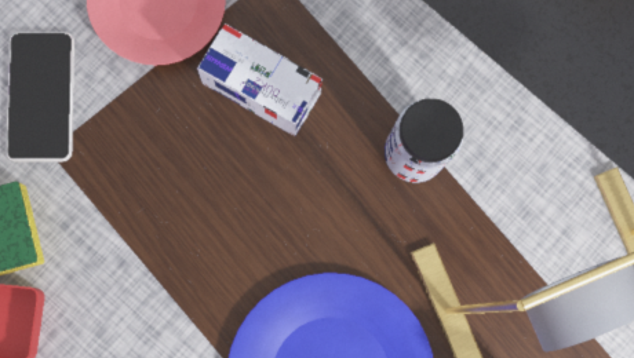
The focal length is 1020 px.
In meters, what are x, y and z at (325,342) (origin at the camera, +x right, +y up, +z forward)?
(0.011, -0.190, 1.191)

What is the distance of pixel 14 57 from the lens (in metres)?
1.223

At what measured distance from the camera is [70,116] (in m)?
1.216

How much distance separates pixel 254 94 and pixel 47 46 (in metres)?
0.267

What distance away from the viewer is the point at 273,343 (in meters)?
1.186

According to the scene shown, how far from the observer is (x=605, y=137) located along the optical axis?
2.103m

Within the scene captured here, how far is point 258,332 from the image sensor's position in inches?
46.51

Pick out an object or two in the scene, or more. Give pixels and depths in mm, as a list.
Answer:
- jar [423, 139]: 1079 mm
- box [259, 79]: 1157 mm

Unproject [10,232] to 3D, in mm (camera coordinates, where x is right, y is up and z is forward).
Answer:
(-346, -60, 1164)

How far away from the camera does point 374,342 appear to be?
119.2cm

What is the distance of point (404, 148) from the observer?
3.566ft

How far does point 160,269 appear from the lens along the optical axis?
3.940 ft
